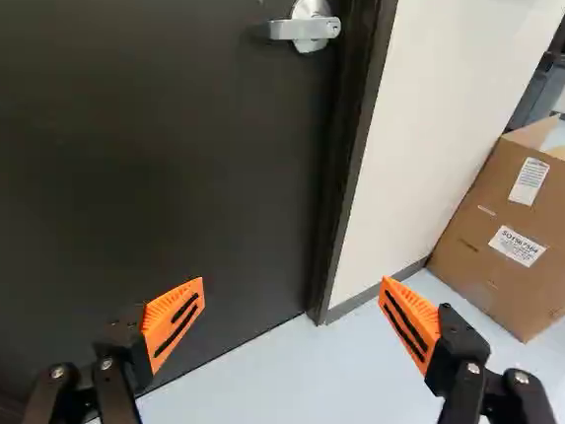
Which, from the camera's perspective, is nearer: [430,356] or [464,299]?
[430,356]

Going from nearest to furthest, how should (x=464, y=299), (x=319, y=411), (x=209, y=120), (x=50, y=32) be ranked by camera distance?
1. (x=50, y=32)
2. (x=209, y=120)
3. (x=319, y=411)
4. (x=464, y=299)

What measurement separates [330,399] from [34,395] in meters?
0.88

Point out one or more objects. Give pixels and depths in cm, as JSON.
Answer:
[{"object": "handle", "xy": [309, 29], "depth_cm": 36.3}]

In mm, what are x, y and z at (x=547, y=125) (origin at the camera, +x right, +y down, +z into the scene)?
(1213, -396, 1056)

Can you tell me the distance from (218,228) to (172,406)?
2.082 ft

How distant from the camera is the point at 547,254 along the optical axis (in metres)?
0.76

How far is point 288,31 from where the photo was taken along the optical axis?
1.155 ft

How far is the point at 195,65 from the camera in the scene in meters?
0.38

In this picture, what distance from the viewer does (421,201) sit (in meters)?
0.81

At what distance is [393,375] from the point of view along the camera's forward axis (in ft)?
2.58

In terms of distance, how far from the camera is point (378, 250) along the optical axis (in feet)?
2.80

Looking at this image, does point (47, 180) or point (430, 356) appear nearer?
point (430, 356)

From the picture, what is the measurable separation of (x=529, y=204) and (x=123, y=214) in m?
1.19

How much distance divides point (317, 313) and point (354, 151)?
25.71 inches

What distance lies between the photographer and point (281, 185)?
57.9cm

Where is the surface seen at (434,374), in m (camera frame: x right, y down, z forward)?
(0.075, 0.081, 0.109)

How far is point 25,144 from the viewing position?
32.7 cm
